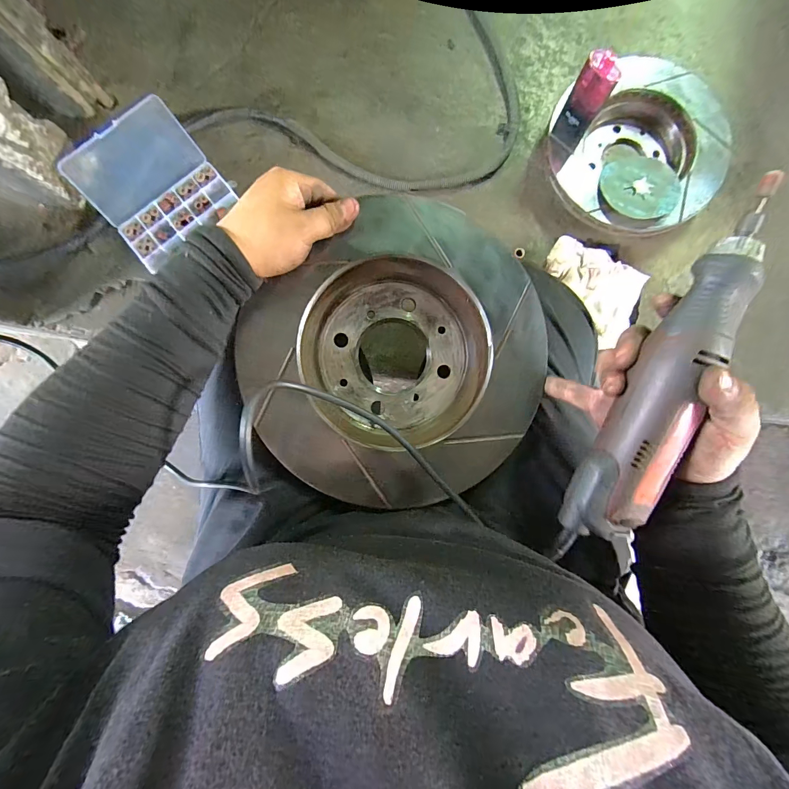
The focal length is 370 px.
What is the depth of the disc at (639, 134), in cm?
54.6
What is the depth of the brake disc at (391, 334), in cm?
32.1
